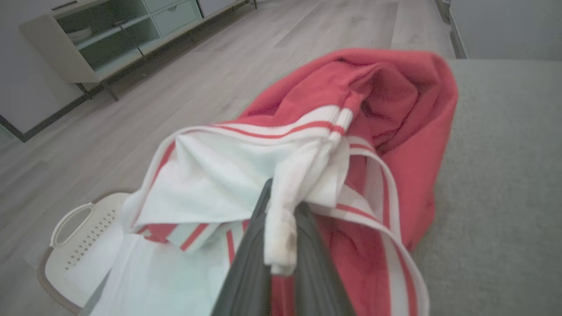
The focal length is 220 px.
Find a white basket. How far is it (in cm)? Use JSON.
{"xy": [75, 245], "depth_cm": 47.6}
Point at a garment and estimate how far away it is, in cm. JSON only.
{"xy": [394, 110], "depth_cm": 10.9}
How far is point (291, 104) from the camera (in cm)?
11.0
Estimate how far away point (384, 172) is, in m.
0.10
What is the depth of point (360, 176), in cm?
11.1
